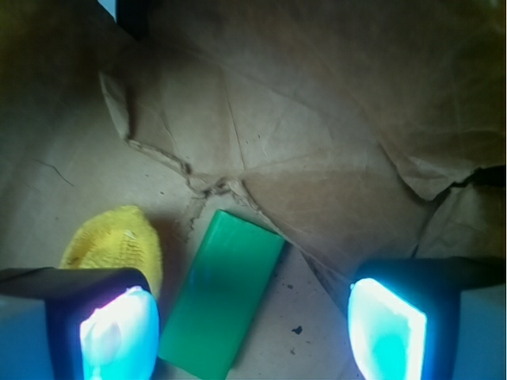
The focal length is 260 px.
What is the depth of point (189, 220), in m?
0.116
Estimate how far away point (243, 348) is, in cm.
10.6
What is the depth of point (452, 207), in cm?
8.4
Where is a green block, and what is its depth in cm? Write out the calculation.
Pixel: (227, 277)
Edges: (184, 282), (254, 313)
Size in the image = sqrt((254 - 184)^2 + (313 - 282)^2) = 77 px
Real size ≈ 2.9 cm
Depth = focal length * real size / size in the image = 260 * 2.9 / 77 = 9.8 cm
